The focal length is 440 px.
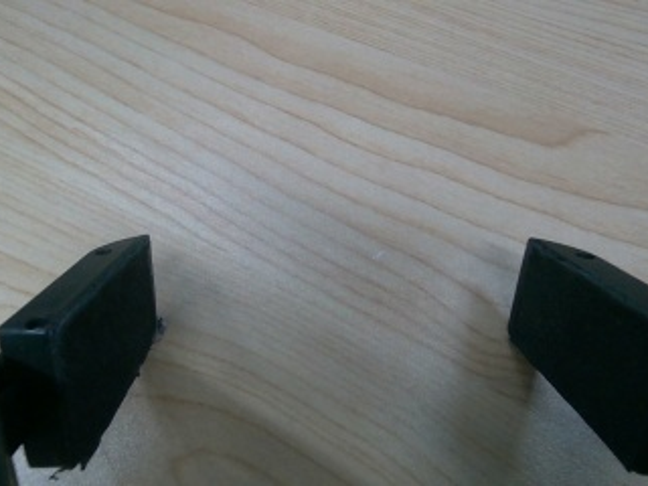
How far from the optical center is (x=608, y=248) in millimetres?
116

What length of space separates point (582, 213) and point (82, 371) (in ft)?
0.40

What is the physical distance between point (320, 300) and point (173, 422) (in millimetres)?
42

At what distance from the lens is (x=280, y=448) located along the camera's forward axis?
0.293 feet

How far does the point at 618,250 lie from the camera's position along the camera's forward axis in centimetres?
11.6

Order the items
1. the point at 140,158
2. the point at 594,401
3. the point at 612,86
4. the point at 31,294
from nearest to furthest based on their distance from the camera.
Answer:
1. the point at 594,401
2. the point at 31,294
3. the point at 140,158
4. the point at 612,86

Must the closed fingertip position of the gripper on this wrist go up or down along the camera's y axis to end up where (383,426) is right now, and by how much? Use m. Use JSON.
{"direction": "down", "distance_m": 0.032}

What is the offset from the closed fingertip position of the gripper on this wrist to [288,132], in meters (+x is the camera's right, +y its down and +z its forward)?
(-0.010, -0.039, 0.015)

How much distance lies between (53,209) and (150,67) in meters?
0.06

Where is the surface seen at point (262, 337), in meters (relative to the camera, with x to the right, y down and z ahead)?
(-0.014, 0.021, 0.100)

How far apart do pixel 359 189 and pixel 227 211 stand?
0.04 m

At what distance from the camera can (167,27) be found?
0.15m

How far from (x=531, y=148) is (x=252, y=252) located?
85mm

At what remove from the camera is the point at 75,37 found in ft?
0.47

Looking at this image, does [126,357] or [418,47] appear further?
[418,47]

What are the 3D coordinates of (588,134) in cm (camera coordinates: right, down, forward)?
(7.6, -3.1, 13.3)

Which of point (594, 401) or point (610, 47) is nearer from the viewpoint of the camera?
point (594, 401)

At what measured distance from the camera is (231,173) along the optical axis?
120mm

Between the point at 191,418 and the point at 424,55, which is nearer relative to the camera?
the point at 191,418

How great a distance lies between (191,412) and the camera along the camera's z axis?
0.09 metres

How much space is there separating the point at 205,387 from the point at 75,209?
0.196 feet

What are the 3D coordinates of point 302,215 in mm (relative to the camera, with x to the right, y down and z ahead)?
(-6, -7, 115)

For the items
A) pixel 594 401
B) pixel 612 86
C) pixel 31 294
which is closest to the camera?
pixel 594 401

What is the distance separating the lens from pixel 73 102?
12.9cm

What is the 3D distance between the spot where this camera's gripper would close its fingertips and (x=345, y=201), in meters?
0.02

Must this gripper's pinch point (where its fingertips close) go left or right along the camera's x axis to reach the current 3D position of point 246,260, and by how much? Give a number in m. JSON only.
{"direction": "left", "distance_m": 0.019}

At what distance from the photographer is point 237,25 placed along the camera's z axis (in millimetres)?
148
